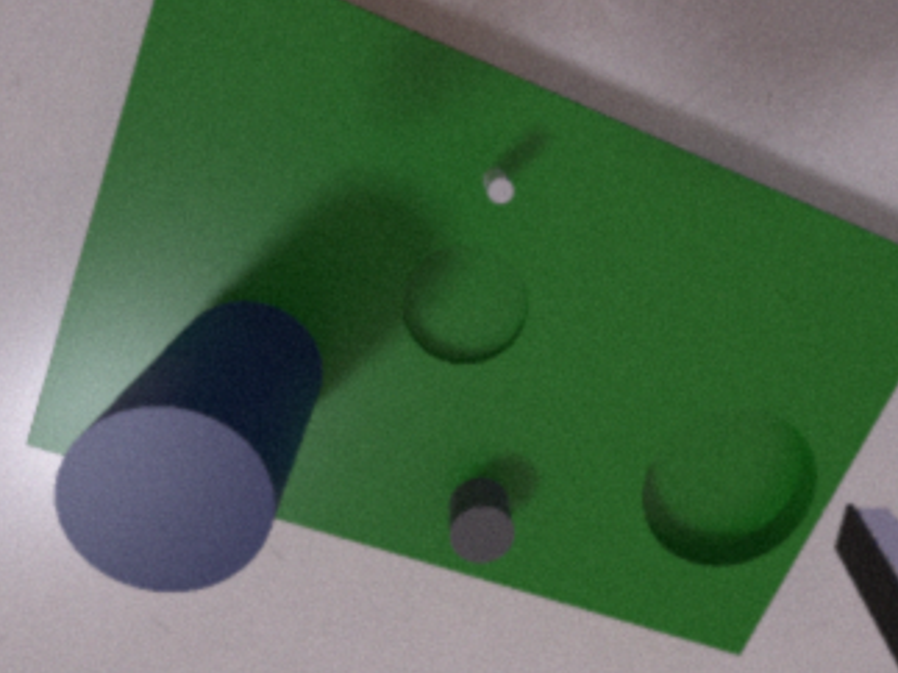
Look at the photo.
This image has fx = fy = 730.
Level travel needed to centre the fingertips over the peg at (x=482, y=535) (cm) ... 6.3 centimetres
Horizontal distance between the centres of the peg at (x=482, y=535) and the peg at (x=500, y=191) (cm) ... 9.2 centimetres
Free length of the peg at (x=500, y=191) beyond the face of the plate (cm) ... 1.9 centimetres
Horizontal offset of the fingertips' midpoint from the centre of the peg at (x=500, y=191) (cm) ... 3.5 centimetres
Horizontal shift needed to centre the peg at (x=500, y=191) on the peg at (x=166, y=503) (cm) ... 8.1 centimetres
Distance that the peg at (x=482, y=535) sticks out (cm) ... 1.4 centimetres
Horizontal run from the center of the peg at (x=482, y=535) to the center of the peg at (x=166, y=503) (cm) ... 7.3 centimetres
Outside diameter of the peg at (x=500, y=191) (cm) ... 0.6 centimetres
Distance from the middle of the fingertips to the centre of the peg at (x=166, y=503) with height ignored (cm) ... 5.0 centimetres
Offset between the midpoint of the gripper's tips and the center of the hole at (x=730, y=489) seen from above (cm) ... 10.6 centimetres
